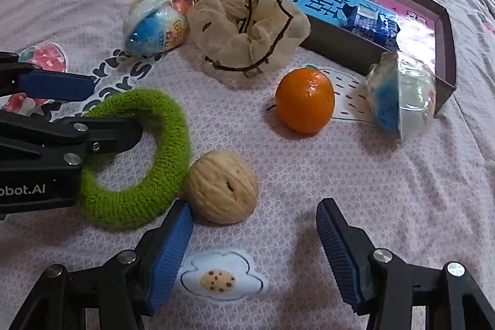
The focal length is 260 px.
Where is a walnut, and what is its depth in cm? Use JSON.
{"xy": [223, 186], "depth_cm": 11.0}
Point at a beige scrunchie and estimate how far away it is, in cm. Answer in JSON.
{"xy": [248, 25], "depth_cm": 18.7}
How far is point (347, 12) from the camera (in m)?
0.242
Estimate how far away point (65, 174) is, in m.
0.071
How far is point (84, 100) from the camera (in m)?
0.157
